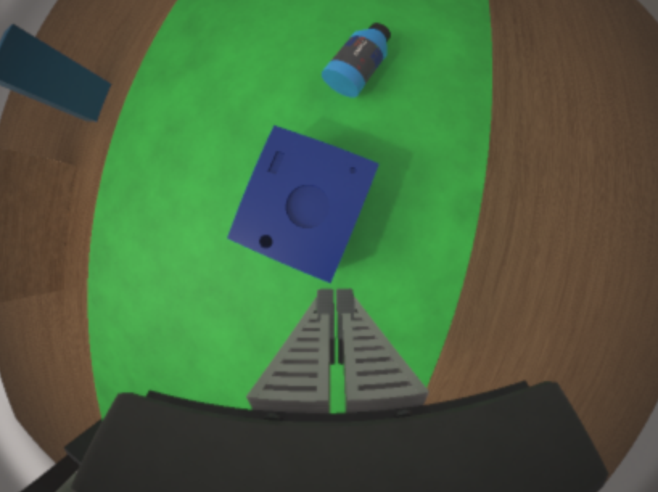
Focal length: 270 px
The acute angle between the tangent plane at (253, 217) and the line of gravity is 90°.
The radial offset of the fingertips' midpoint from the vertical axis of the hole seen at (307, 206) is 6 cm.
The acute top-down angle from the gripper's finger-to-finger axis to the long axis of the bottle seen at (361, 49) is 56°.
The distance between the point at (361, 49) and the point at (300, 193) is 18 cm.
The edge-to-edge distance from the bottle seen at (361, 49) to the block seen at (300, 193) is 8 cm.
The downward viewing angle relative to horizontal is 85°.
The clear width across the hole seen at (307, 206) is 4 cm.
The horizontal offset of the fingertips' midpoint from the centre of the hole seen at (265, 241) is 7 cm.
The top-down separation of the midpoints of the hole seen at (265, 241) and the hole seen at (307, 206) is 5 cm.
